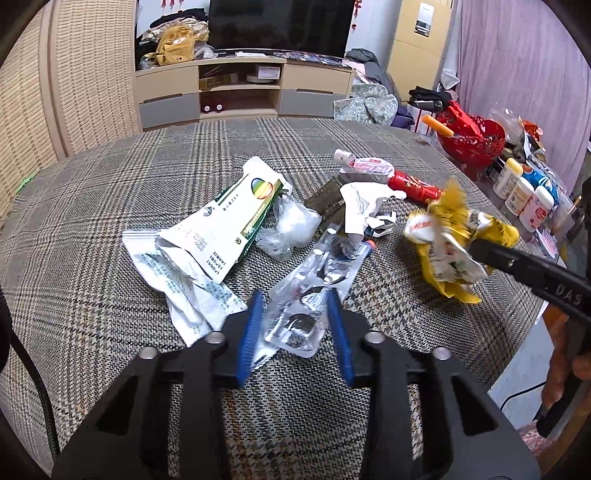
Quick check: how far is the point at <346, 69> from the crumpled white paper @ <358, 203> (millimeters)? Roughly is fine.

Measured in 3D, the distance from the point at <346, 69> to the crumpled white paper @ <358, 203> is 1507 mm.

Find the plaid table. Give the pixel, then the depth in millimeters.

<111, 192>, 219 mm

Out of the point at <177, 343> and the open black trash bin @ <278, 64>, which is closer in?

I can't see the open black trash bin here.

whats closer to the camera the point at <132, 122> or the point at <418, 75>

Comparing the point at <132, 122> with the point at <418, 75>, the nearer to the camera is the point at <132, 122>.

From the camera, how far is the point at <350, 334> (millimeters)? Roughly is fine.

The estimated depth of the point at <350, 334> from the camera is 81 mm.

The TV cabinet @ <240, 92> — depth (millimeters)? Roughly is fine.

Looking through the camera, the TV cabinet @ <240, 92> is about 1265 mm away.

